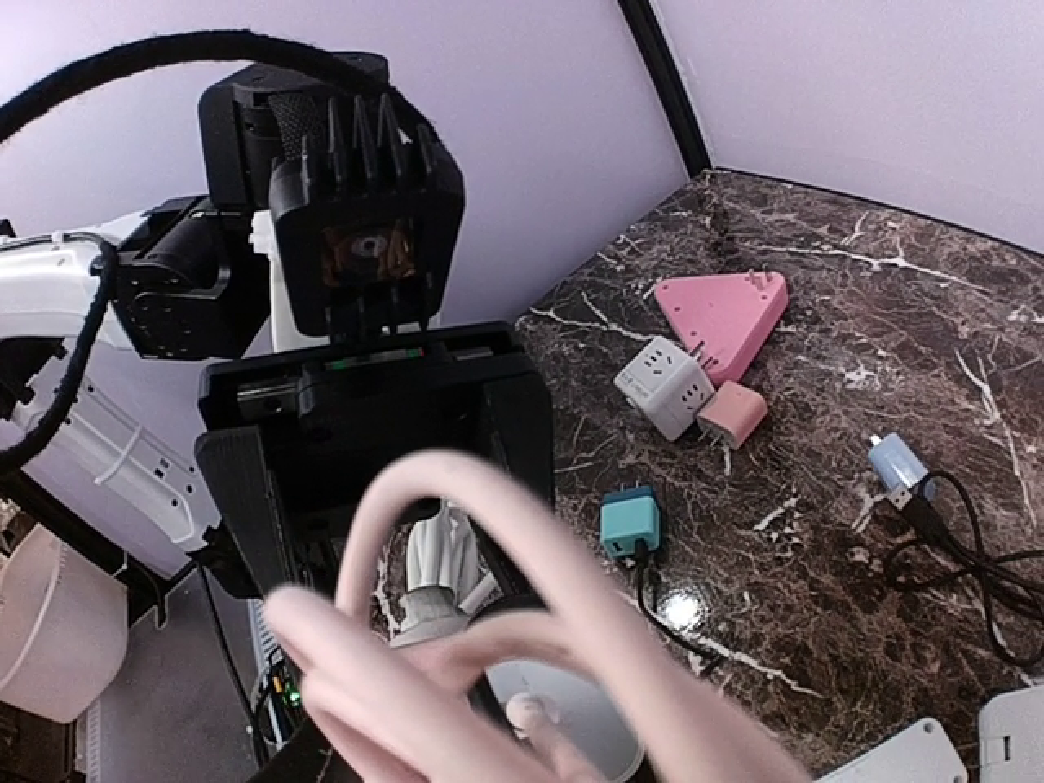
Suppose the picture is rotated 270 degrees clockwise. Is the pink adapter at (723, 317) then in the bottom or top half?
top

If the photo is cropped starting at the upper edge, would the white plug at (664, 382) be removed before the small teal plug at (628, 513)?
yes

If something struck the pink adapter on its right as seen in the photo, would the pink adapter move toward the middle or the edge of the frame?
the middle

